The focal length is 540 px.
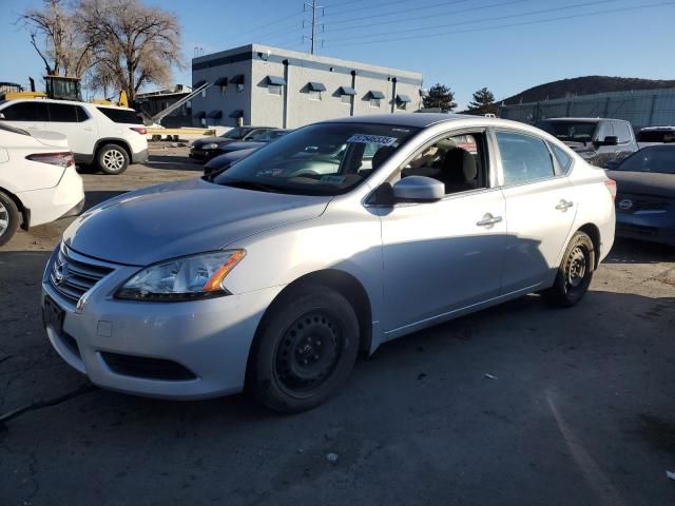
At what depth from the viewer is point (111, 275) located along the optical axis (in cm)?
255

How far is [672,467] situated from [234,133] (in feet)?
59.1

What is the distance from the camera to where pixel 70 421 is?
2824 millimetres

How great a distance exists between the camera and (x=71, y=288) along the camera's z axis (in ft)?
8.95

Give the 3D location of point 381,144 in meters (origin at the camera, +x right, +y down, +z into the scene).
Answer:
(0.29, -0.71, 3.54)

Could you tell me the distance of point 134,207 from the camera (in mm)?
3170

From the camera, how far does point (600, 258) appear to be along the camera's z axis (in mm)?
5078

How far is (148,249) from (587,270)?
13.2 feet

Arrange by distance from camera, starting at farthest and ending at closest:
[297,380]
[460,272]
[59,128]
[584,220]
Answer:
[59,128] > [584,220] > [460,272] > [297,380]

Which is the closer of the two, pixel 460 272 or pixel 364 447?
pixel 364 447

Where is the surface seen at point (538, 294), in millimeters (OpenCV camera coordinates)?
(1969, 408, 5289)

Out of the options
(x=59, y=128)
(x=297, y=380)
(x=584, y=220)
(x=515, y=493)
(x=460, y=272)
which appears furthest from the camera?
(x=59, y=128)

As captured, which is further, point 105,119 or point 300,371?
point 105,119

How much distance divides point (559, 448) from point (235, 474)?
1634 millimetres

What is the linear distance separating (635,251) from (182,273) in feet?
22.9

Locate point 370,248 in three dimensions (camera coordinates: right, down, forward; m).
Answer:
(0.19, -0.03, 3.04)

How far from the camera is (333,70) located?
130 ft

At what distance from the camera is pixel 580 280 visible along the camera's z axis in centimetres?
497

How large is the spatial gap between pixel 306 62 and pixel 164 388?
38.4 m

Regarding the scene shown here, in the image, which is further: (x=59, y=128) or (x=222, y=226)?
(x=59, y=128)

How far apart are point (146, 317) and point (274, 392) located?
0.77 meters

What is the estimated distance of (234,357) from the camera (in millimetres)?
2600

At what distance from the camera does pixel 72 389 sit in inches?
123
